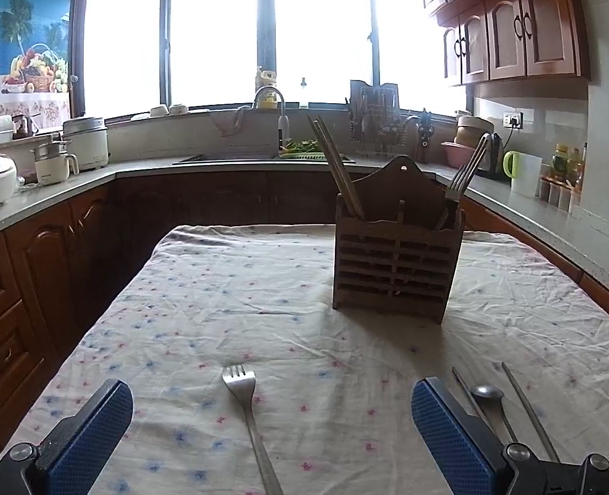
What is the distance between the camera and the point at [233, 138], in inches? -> Close to 72.7 inches.
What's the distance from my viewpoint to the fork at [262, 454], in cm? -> Looks like 21.2 centimeters.
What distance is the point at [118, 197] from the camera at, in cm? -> 140.6 centimeters or so.
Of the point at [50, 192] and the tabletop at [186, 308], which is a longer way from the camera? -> The point at [50, 192], by depth.
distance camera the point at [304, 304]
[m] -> It's roughly 0.419 meters from the lens.
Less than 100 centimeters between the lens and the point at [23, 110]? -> no
